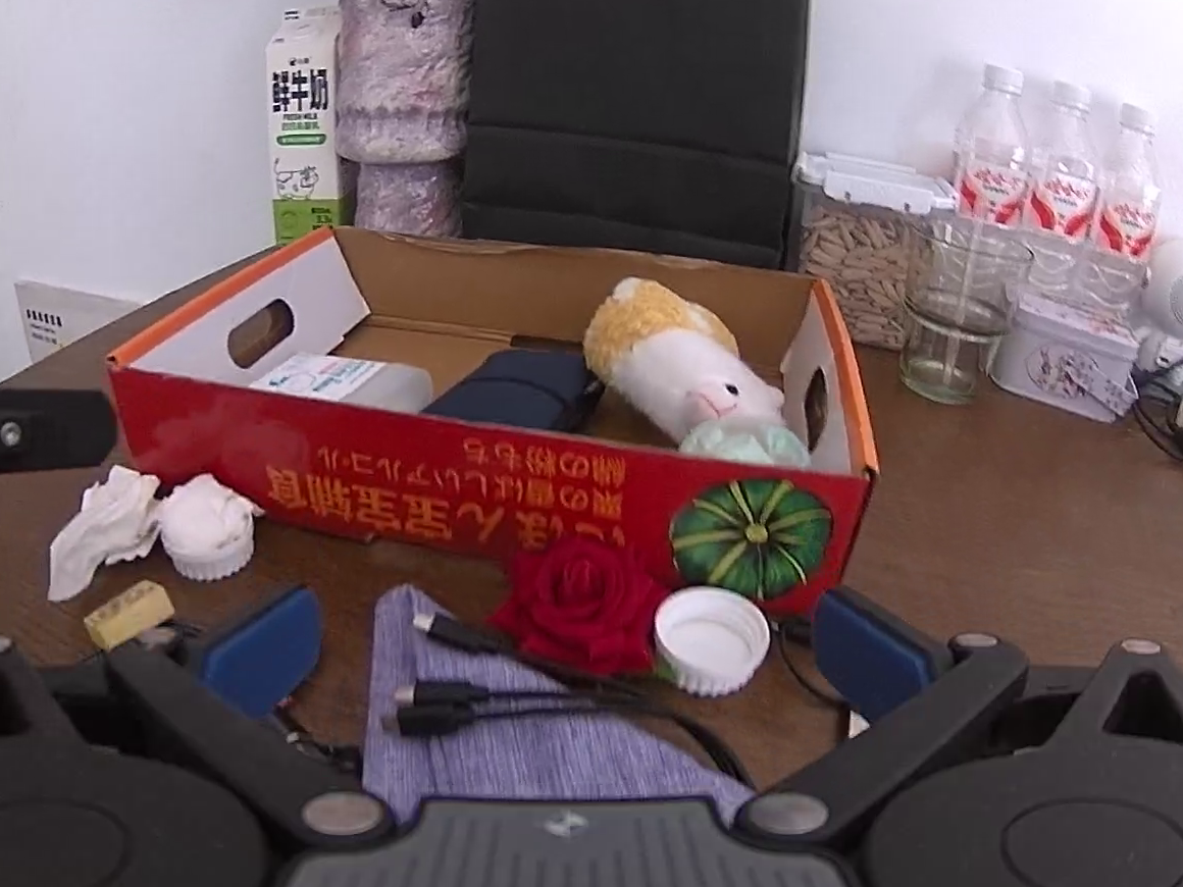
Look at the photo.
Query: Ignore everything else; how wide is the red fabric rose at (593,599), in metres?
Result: 0.052m
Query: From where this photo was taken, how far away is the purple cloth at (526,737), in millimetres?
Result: 214mm
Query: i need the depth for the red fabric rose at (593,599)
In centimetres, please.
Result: 24.9cm
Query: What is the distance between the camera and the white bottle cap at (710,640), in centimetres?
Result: 25.8cm
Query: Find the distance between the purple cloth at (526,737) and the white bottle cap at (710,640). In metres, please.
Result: 0.079m
